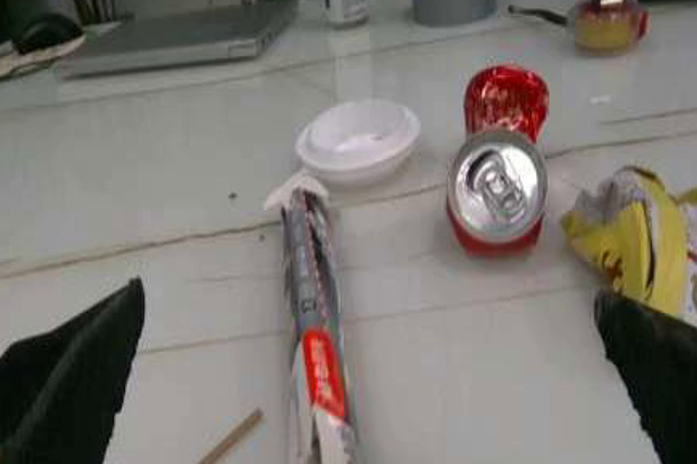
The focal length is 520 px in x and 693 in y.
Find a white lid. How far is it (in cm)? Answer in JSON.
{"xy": [338, 150], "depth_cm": 38.1}
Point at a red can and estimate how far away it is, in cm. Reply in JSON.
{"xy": [498, 170], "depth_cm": 29.5}
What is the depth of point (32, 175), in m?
0.499
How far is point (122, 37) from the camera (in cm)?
76.0
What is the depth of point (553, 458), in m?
0.207
